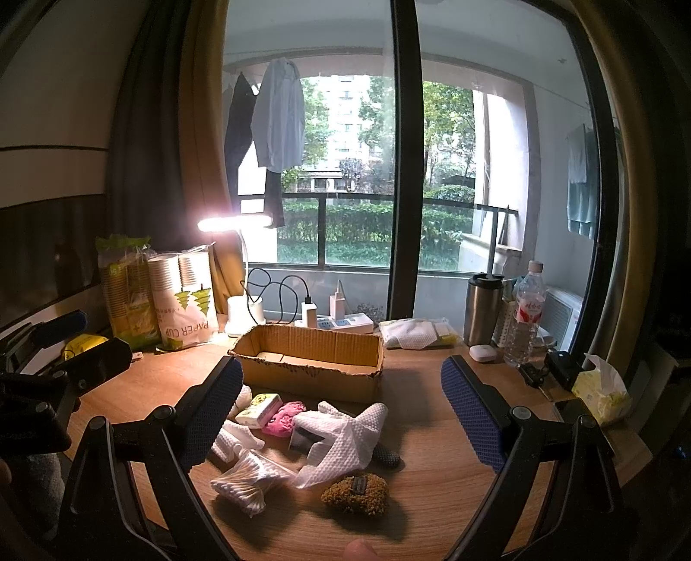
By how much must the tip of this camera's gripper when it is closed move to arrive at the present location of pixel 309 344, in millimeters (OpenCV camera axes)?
(-66, 91, 399)

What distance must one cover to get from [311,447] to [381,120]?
81.2cm

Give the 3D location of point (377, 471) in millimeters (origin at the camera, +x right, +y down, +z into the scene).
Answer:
(46, 243, 275)

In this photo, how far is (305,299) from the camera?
0.623 m

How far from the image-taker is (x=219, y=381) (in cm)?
9.1

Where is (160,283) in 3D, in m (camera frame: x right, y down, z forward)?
(-0.384, 0.004, 0.468)

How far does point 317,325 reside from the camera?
643 mm

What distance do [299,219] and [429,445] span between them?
69.3 cm

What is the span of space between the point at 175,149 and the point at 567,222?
2.347 meters

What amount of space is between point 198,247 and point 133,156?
0.349 m

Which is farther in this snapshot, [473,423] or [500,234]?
[500,234]

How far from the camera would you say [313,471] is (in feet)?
0.820

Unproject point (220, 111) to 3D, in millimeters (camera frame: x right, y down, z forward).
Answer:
(-314, -439, 532)

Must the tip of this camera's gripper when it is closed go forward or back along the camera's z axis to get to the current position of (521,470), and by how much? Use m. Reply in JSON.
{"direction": "back", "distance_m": 0.084}

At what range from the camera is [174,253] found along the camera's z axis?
19.60 inches

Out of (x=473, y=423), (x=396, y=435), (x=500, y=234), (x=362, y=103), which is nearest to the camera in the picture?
(x=473, y=423)

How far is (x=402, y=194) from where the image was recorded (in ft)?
2.209

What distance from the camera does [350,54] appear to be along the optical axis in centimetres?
63.0

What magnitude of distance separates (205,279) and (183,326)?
0.384 feet

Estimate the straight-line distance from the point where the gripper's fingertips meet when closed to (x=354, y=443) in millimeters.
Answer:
219

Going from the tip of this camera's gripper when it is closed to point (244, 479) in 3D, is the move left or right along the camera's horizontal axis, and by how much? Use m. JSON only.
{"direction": "left", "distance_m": 0.110}

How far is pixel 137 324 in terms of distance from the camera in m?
0.472

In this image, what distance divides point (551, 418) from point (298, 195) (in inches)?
33.29

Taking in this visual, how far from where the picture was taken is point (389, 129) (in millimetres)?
688

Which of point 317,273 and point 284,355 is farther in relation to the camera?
point 317,273

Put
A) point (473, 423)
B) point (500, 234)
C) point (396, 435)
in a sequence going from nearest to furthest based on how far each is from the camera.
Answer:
1. point (473, 423)
2. point (396, 435)
3. point (500, 234)

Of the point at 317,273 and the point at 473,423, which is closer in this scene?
the point at 473,423
